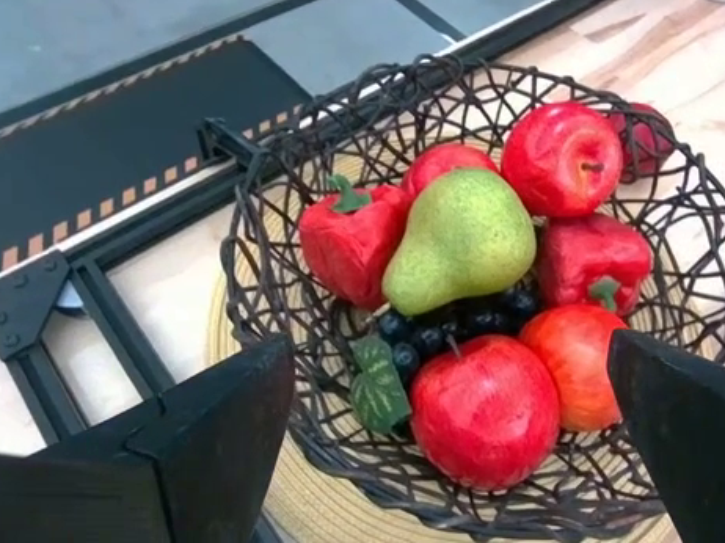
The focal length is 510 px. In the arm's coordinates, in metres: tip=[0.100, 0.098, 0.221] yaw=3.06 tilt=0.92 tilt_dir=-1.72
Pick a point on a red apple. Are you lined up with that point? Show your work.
Red apple: at (485, 393)
Spot straight below the gripper: (386, 504)
Error right in the picture ≈ 0.044 m
Error up in the picture ≈ 0.042 m
Picture right, in the arm's axes = (cos(yaw), sin(yaw)) = (cos(3.06), sin(3.06)) = (-0.997, 0.082)
Picture up, in the arm's axes = (-sin(yaw), cos(yaw)) = (-0.082, -0.997)
Move = error right · picture right + error up · picture up = 0.044 · (-0.997, 0.082) + 0.042 · (-0.082, -0.997) = (-0.047, -0.038) m
Target = tip + move = (0.100, 0.098) + (-0.047, -0.038) = (0.053, 0.060) m
Distance to move = √((-0.047)² + (-0.038)²) = 0.060 m
Lined up (within 0.02 m)? 0.060 ≥ 0.02, so no
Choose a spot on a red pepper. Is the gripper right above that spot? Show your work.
Red pepper: at (353, 223)
Spot straight below the gripper: (386, 504)
Error right in the picture ≈ -0.029 m
Error up in the picture ≈ 0.142 m
Picture right, in the arm's axes = (cos(yaw), sin(yaw)) = (cos(3.06), sin(3.06)) = (-0.997, 0.082)
Picture up, in the arm's axes = (-sin(yaw), cos(yaw)) = (-0.082, -0.997)
Move = error right · picture right + error up · picture up = -0.029 · (-0.997, 0.082) + 0.142 · (-0.082, -0.997) = (0.017, -0.144) m
Target = tip + move = (0.100, 0.098) + (0.017, -0.144) = (0.117, -0.046) m
Distance to move = √(0.017² + (-0.144)²) = 0.145 m
Lined up (within 0.02 m)? 0.145 ≥ 0.02, so no
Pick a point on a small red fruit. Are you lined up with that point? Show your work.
Small red fruit: at (562, 157)
Spot straight below the gripper: (386, 504)
Error right in the picture ≈ 0.102 m
Error up in the picture ≈ 0.190 m
Picture right, in the arm's axes = (cos(yaw), sin(yaw)) = (cos(3.06), sin(3.06)) = (-0.997, 0.082)
Picture up, in the arm's axes = (-sin(yaw), cos(yaw)) = (-0.082, -0.997)
Move = error right · picture right + error up · picture up = 0.102 · (-0.997, 0.082) + 0.190 · (-0.082, -0.997) = (-0.117, -0.181) m
Target = tip + move = (0.100, 0.098) + (-0.117, -0.181) = (-0.017, -0.083) m
Distance to move = √((-0.117)² + (-0.181)²) = 0.216 m
Lined up (within 0.02 m)? 0.216 ≥ 0.02, so no
